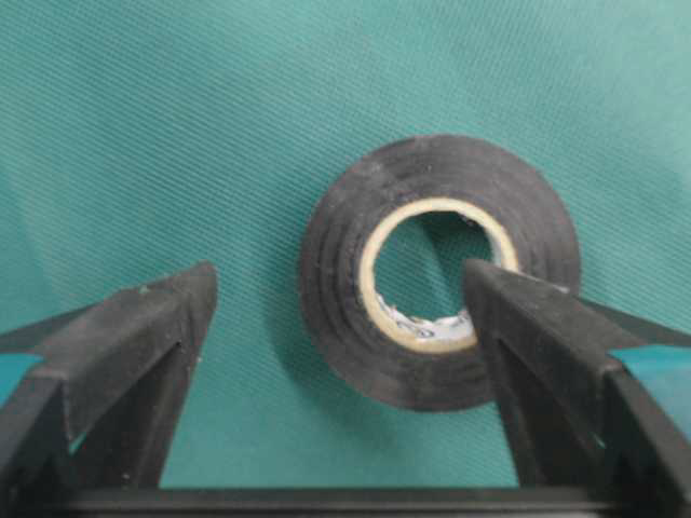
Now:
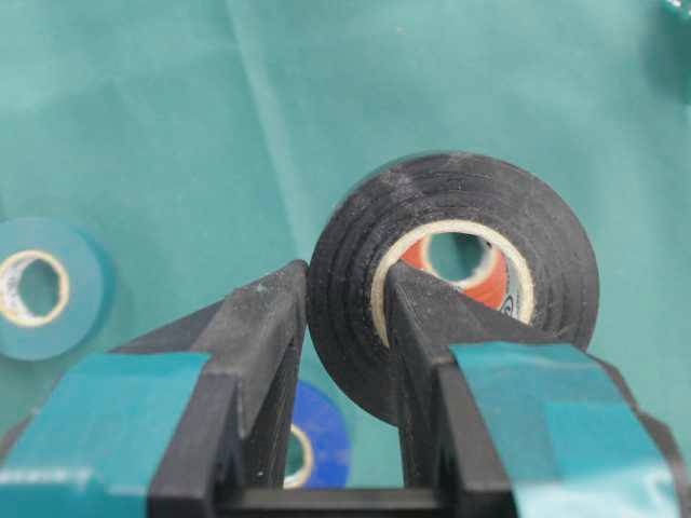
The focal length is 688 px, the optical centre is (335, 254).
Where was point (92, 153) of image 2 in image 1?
out of view
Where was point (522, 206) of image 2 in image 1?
moved
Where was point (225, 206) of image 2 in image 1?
out of view
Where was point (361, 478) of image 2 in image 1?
out of view
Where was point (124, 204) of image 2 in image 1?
out of view
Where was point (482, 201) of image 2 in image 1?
moved
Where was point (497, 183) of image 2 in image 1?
moved
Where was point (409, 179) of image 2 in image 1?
moved
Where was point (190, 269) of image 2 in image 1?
out of view
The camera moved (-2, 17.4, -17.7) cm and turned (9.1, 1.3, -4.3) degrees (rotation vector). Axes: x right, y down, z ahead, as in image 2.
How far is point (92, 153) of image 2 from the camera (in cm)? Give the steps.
Match in image 1: out of view, so can't triangulate
Estimated depth ≈ 35.9 cm
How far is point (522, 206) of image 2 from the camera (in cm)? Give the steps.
Match in image 1: it moved, so can't triangulate
Estimated depth ≈ 14.1 cm
